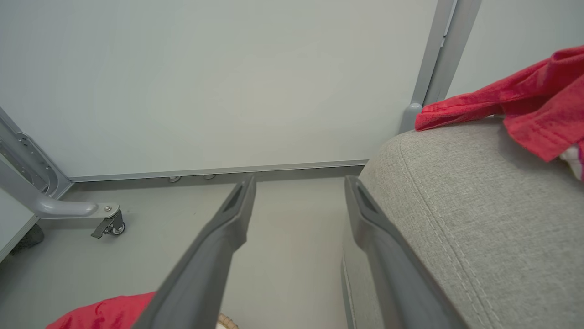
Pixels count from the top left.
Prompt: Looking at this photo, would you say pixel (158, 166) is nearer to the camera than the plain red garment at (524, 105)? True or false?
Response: false

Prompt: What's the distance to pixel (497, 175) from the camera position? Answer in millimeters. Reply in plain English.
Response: Pixel (497, 175) has a depth from the camera of 174 mm.

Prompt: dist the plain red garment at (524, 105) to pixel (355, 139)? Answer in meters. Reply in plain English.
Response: The segment joining the plain red garment at (524, 105) and pixel (355, 139) has a length of 0.365 m.

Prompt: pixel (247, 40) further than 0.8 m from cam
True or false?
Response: false

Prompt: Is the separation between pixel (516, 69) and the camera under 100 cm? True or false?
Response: true

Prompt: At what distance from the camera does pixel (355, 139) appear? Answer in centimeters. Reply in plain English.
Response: Pixel (355, 139) appears at a camera distance of 55.9 cm.

